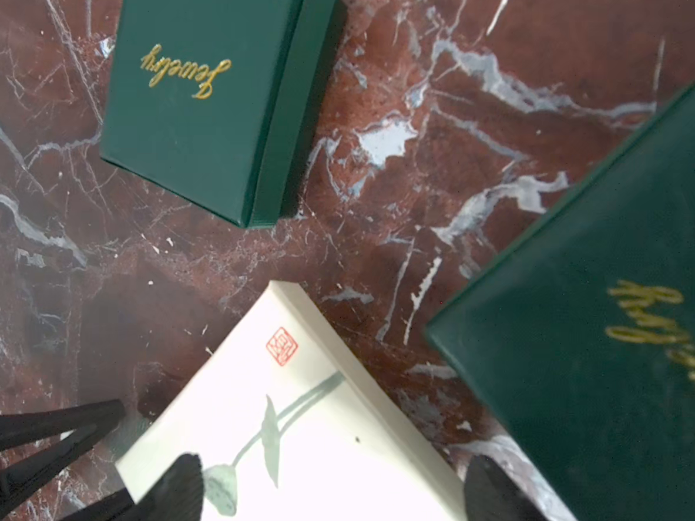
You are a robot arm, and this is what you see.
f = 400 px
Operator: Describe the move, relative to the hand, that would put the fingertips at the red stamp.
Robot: 0.016 m left, 0.004 m up and 0.037 m forward
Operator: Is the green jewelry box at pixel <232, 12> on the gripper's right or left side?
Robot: left
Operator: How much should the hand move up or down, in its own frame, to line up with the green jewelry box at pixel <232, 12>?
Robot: 0.094 m up
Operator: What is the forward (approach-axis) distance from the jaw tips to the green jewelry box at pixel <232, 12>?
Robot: roughly 0.089 m
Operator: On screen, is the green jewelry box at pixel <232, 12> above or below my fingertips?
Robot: above
